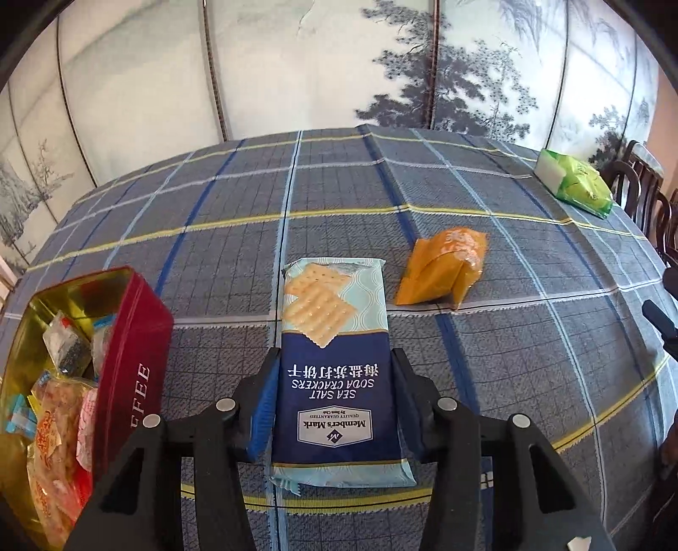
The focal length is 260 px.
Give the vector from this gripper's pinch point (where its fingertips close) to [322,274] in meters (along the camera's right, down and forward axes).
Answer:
(-0.007, -0.042, 0.000)

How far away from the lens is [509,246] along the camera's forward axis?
0.200 metres

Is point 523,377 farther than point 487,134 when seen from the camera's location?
No

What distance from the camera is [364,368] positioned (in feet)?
0.331

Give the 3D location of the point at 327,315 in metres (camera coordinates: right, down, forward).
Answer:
(-0.004, 0.012, 0.117)

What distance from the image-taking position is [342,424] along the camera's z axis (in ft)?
0.290

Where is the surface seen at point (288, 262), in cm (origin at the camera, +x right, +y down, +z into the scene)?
(-3.6, -1.9, 19.0)

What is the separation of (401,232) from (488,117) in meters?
0.619

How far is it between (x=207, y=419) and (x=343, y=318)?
0.071 m

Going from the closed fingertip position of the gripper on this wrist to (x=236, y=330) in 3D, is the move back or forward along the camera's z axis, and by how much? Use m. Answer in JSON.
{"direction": "forward", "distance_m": 0.025}

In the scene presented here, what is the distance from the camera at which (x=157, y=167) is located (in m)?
0.372

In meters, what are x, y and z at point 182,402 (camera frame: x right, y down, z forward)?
(-0.091, 0.067, 0.124)

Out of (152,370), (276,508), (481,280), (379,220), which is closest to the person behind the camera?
(276,508)

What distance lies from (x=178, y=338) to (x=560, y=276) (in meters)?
0.319

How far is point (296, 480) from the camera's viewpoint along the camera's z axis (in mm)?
78

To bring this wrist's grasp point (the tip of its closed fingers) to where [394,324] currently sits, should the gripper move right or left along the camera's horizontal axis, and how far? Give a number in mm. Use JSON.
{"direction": "right", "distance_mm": 35}

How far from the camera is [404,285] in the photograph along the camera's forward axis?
0.553ft

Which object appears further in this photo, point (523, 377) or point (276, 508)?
point (523, 377)

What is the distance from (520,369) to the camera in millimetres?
130

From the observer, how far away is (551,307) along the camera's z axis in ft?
0.514

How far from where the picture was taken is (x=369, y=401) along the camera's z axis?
0.093 m

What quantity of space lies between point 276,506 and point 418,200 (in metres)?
0.269

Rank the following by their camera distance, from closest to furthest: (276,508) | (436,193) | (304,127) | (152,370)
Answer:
(276,508)
(152,370)
(436,193)
(304,127)

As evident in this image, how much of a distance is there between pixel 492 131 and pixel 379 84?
0.353m

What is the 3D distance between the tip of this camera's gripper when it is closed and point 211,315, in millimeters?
93

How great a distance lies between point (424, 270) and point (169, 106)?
0.685m
